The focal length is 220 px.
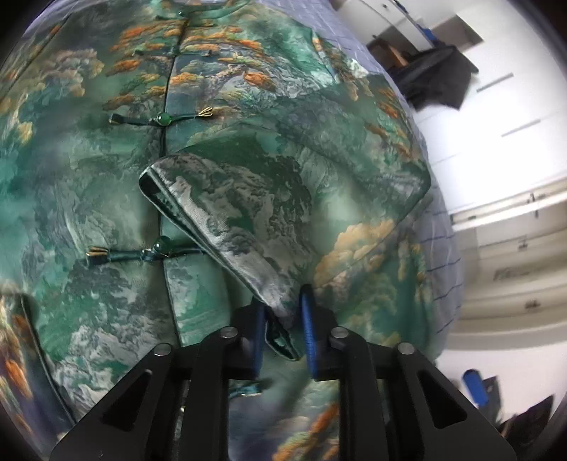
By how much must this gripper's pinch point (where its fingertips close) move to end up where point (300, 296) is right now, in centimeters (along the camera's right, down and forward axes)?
(0.9, -0.4, -2.4)

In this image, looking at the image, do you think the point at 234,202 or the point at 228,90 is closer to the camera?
the point at 234,202

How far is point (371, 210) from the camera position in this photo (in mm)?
157

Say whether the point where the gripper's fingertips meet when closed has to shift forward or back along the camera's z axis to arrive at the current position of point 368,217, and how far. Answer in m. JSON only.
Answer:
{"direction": "forward", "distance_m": 0.023}

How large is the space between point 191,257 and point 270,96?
0.512ft

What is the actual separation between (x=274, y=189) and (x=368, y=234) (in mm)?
76

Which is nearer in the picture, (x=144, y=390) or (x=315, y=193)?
(x=144, y=390)

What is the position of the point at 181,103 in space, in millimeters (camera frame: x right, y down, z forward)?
(-77, -101, 133)

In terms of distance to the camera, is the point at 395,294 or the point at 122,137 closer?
the point at 122,137

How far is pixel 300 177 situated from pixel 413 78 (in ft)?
5.521

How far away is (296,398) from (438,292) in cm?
30.1

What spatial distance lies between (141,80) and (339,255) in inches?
8.30

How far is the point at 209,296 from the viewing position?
0.109 metres

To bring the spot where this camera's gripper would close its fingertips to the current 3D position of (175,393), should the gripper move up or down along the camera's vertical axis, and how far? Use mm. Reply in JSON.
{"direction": "down", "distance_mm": 18}

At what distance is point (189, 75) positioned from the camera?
140 mm

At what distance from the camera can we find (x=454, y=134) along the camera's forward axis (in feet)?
4.075

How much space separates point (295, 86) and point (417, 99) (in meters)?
1.881

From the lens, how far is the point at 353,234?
0.145 metres

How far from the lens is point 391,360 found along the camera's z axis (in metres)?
0.064

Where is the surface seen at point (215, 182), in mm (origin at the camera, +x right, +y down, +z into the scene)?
(-33, -27, 105)

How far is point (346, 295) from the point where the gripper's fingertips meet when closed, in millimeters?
45

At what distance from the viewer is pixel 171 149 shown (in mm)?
123

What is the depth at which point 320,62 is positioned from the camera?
221 mm

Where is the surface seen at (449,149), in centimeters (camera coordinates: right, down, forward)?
(139.9, -71.7, 132.1)

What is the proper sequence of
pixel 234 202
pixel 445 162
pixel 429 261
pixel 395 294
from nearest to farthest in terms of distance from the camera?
pixel 234 202, pixel 395 294, pixel 429 261, pixel 445 162

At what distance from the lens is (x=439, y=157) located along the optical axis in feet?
4.679

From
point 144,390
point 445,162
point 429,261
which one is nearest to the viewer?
point 144,390
